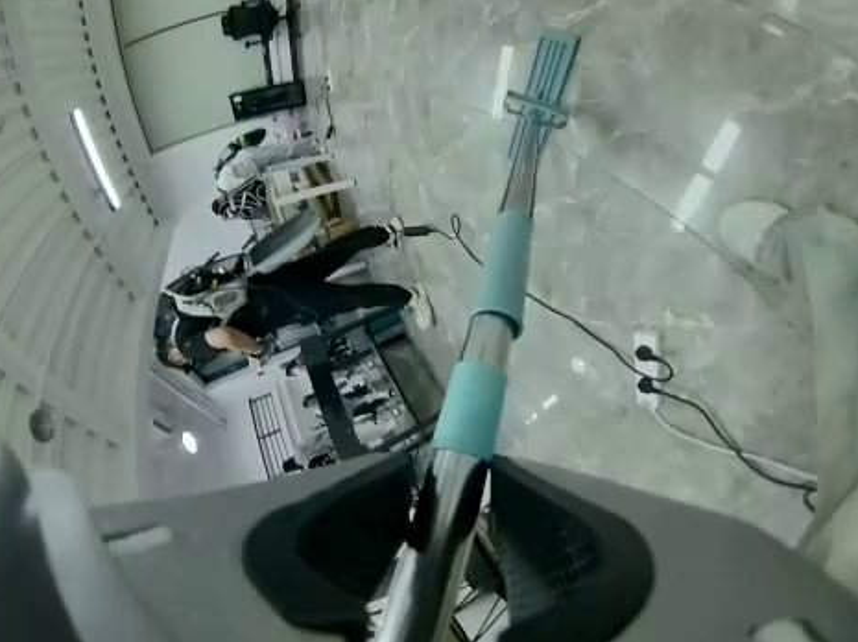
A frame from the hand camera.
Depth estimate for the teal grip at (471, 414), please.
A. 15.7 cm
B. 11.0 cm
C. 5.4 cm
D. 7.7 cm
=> B. 11.0 cm
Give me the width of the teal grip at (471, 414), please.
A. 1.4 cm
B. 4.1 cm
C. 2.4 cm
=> C. 2.4 cm
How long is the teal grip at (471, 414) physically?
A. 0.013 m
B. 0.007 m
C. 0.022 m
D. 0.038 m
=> D. 0.038 m
